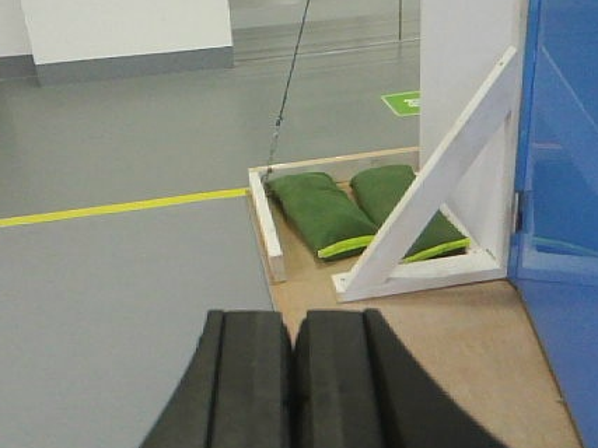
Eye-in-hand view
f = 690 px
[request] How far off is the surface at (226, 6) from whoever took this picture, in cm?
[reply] 326.0 centimetres
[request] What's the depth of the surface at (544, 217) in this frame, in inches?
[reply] 53.7 inches
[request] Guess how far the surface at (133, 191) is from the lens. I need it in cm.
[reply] 222.0 centimetres
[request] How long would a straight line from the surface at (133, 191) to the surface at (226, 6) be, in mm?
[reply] 1410 millimetres
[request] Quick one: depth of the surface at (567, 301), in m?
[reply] 1.246 metres
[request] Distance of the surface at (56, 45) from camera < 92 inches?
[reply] nope
